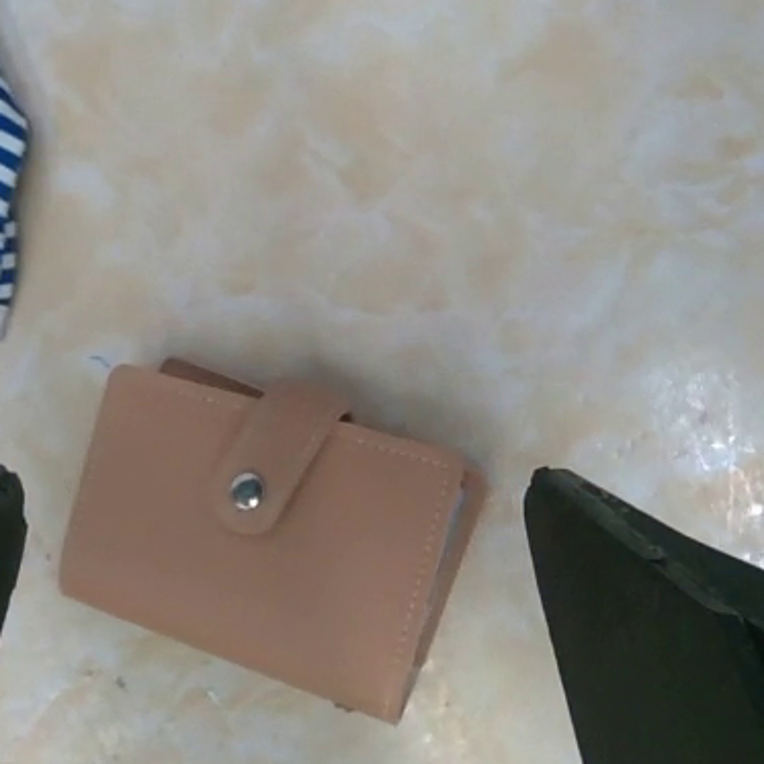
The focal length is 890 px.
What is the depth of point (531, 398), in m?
0.250
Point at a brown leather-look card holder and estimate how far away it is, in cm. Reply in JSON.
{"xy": [267, 535], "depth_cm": 24.4}
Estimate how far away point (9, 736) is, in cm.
28.3
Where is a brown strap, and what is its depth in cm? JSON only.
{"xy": [298, 412], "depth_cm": 24.4}
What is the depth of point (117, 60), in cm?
28.5
